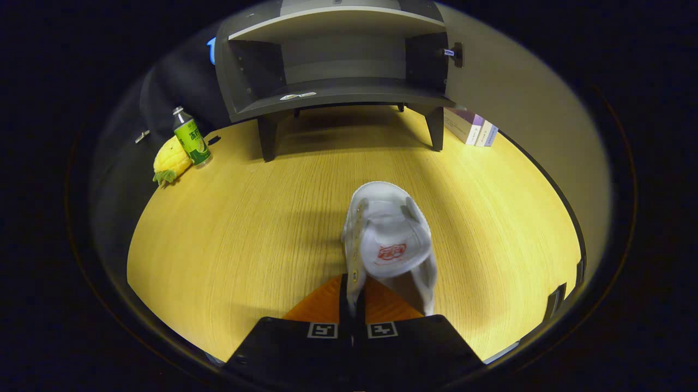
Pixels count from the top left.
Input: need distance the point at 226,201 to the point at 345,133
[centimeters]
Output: Roughly 28.2 centimeters.
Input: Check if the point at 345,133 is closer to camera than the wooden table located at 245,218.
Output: No.
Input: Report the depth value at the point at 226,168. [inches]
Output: Roughly 12.3 inches.
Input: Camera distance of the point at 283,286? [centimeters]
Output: Roughly 16.8 centimeters.
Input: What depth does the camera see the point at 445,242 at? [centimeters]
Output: Roughly 19.4 centimeters.
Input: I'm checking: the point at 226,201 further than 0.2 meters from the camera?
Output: Yes.
